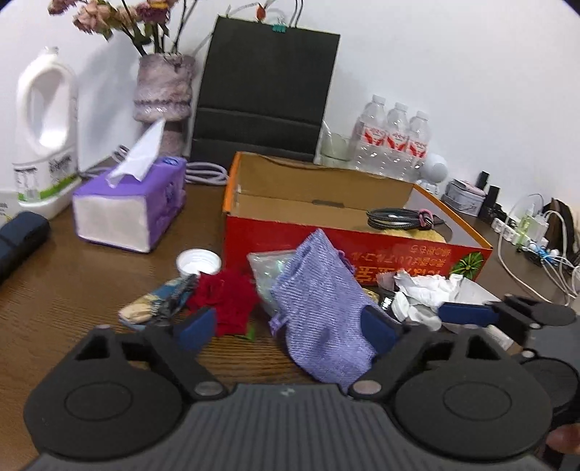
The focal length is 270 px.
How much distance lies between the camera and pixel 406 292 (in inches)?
9.78

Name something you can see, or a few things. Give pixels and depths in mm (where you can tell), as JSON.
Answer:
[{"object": "open red cardboard box", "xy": [266, 235], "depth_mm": 222}, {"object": "red cloth flower", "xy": [225, 297], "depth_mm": 189}, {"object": "coiled black cable", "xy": [399, 219]}, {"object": "purple tissue box", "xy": [131, 206], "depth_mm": 227}, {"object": "white cap", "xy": [198, 261], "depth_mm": 244}, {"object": "clear shiny packet", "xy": [268, 267]}]

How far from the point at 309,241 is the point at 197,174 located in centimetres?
36.1

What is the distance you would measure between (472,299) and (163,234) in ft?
1.14

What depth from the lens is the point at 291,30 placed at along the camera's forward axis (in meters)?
0.40

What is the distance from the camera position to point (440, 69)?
1.696 feet

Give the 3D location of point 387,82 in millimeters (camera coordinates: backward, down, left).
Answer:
(-546, -392, -240)

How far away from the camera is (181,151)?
0.54 m

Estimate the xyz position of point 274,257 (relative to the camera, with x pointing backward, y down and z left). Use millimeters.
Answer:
(-205, 11, 11)

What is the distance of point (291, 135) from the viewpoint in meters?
0.50

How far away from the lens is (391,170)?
0.63 m

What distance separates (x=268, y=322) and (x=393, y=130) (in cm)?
54.8

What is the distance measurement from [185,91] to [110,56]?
0.966ft

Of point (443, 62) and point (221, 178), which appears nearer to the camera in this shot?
point (221, 178)

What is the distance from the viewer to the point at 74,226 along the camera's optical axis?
0.27 metres

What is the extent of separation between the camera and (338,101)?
0.57m

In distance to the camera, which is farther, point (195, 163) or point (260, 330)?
point (195, 163)

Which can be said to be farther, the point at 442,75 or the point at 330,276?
the point at 442,75
